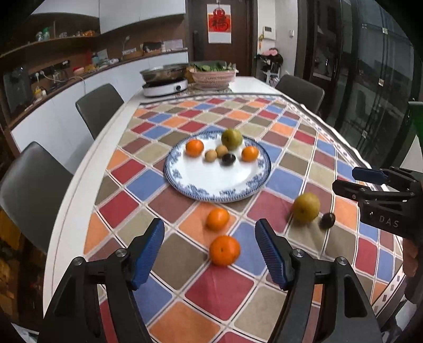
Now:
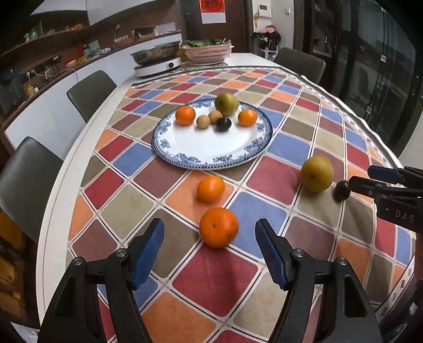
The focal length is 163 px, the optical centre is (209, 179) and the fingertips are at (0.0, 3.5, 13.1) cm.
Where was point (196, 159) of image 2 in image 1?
[205, 191]
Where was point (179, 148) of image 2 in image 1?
[189, 179]
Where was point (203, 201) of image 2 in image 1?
[212, 229]
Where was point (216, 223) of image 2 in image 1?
[223, 247]
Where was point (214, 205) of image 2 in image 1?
[220, 233]
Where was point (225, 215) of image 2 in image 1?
[230, 241]
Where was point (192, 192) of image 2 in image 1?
[202, 221]
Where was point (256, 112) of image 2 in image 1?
[257, 148]
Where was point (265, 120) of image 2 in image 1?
[265, 156]
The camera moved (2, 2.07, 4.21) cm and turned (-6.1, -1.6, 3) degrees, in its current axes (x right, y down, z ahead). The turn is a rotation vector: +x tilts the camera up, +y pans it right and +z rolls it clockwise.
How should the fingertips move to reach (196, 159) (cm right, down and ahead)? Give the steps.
Same point in image 1: (205, 191)
Lens distortion: small
Corrected for the turn = (205, 191) rotated by (6.1, 1.6, -3) degrees = (210, 174)
Parallax in y = 174 - 159 = 15 px
Pixels from centre = 174 - 179 = -5 px
Depth = (focal length * move down - pixels from centre * move ahead) / parallax = (163 * 2.07 - (-5) * 4.21) / 15 = (337.41 - (-21.05)) / 15 = 358.46 / 15 = 23.9 cm
Right of the camera = (x - centre x) * depth / focal length = (196 - 209) * 23.9 / 163 = -1.9 cm
Down from the camera = (y - centre y) * depth / focal length = (159 - 179) * 23.9 / 163 = -2.9 cm
From the fingertips = (right, down, depth) - fingertips = (-1.9, -2.9, 23.9) - (0.0, 3.5, 13.1) = (-1.9, -6.4, 10.8) cm
Between the fingers? no
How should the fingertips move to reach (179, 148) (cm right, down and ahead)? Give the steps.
Same point in image 1: (189, 179)
Lens distortion: small
Corrected for the turn = (189, 179) rotated by (6.1, 1.6, -3) degrees = (193, 163)
Parallax in y = 163 - 148 = 15 px
Pixels from centre = 163 - 179 = -16 px
Depth = (focal length * move down - pixels from centre * move ahead) / parallax = (163 * 2.07 - (-16) * 4.21) / 15 = (337.41 - (-67.36)) / 15 = 404.77 / 15 = 27.0 cm
Right of the camera: about -5.1 cm
Down from the camera: about -5.2 cm
From the fingertips = (right, down, depth) - fingertips = (-5.1, -5.2, 27.0) - (0.0, 3.5, 13.1) = (-5.1, -8.7, 13.9) cm
Between the fingers? no
